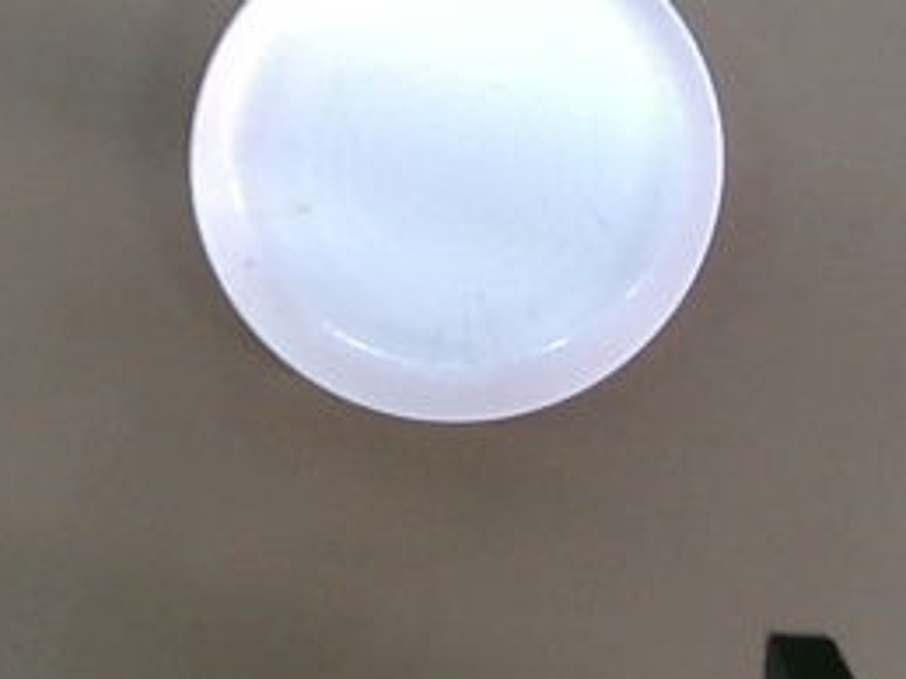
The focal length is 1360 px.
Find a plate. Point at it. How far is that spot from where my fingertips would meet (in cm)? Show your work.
Where the fingertips would meet: at (377, 666), depth ≈ 16.4 cm
Plate: at (453, 166), depth ≈ 48.6 cm
Forward = object depth − fingertip depth = 48.6 − 16.4 = 32.2 cm
Right of the fingertips ≈ 0.6 cm
Down from the fingertips ≈ -6.2 cm
Total distance = √(forward² + right² + down²) = √(32.2² + 0.6² + (-6.2)²) = 32.8 cm
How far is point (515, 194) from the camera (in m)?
0.49
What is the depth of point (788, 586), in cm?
52.6
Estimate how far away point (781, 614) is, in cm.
52.8
